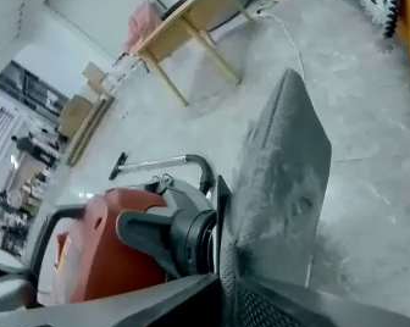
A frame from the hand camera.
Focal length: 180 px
Q1. Work out how far the black port at [166, 236] is from the camera's viewpoint. Answer in centimetres. Leave out the unit.
A1. 13.7

Q2. Has the spot at pixel [253, 115] got more than 100 cm of space between it and the camera?
A2. Nope

Q3. distance from camera to the red canister vacuum cleaner at [98, 242] in centimetres? Leave out the unit.
A3. 12.1

Q4. Distance, the spot at pixel [145, 25] to the red canister vacuum cleaner at [98, 242] in centimetres? Leave out the unit.
A4. 325.6

Q5. Which is nearest the camera out of the spot at pixel [368, 210] and the spot at pixel [94, 56]?
A5. spot at pixel [368, 210]

Q6. Camera-to-spot at pixel [213, 168] range in centimetres? Leave out the unit.
A6. 75.5

Q7. So how far is the black port at [166, 236] from the spot at pixel [213, 168] in centimetres? Leave out the unit.
A7. 62.3

